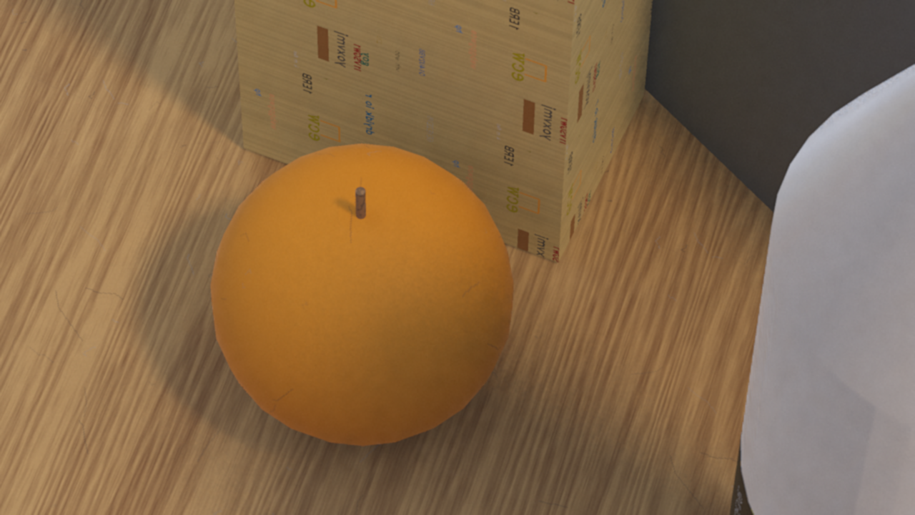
> how far away is the spot at (442, 237) from the camera in this shot
A: 53 centimeters
B: 89 centimeters
B
> How far is it from the spot at (769, 149) over to the spot at (433, 312)?
A: 12 centimeters
B: 8 centimeters
C: 3 centimeters
D: 5 centimeters
A
> Based on this photo, what's the distance between the spot at (26, 319) and the spot at (756, 488)?
A: 9 centimeters
B: 15 centimeters
C: 51 centimeters
D: 28 centimeters
D
> For this image, determine the depth of the spot at (906, 406).
A: 136 centimeters
B: 33 centimeters
C: 67 centimeters
C
> Is it the spot at (26, 319) or the spot at (756, 488) that's farther from the camera?
A: the spot at (26, 319)
B: the spot at (756, 488)
A
> how far away is the spot at (748, 352) from the spot at (906, 406)
A: 18 centimeters
B: 29 centimeters
C: 11 centimeters
B
